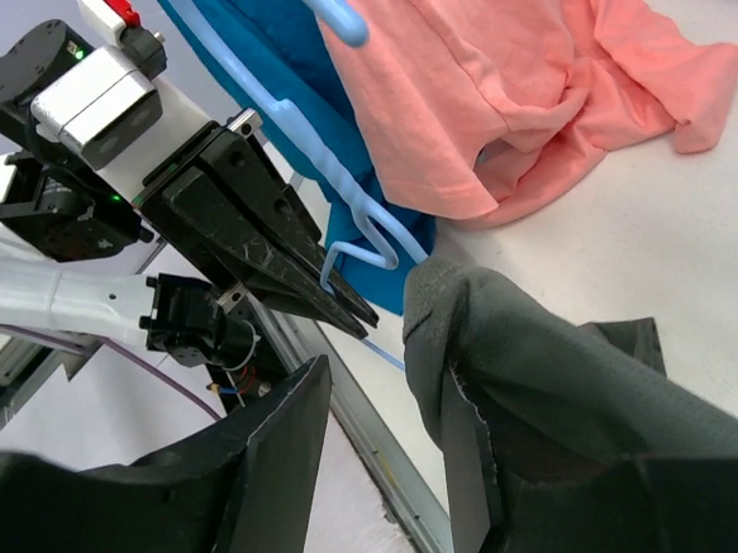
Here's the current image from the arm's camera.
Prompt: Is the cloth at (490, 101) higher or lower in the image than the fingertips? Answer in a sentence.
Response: In the image, the cloth at (490, 101) appears higher than the fingertips.

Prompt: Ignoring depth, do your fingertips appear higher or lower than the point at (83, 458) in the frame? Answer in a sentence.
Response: The fingertips are higher in the frame.

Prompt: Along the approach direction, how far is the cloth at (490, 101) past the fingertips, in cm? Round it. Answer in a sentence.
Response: Depth-wise, along the approach, the cloth at (490, 101) lies in front of the fingers by 29 centimetres.

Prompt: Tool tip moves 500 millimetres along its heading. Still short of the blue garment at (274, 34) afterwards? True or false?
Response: false

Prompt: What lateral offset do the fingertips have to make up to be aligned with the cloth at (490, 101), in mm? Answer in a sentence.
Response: To line the gripper up with the cloth at (490, 101), it needs to move 71 millimetres to the right.

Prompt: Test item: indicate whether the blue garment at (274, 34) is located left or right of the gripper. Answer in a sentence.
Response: Measured against the claw, the blue garment at (274, 34) lies left.

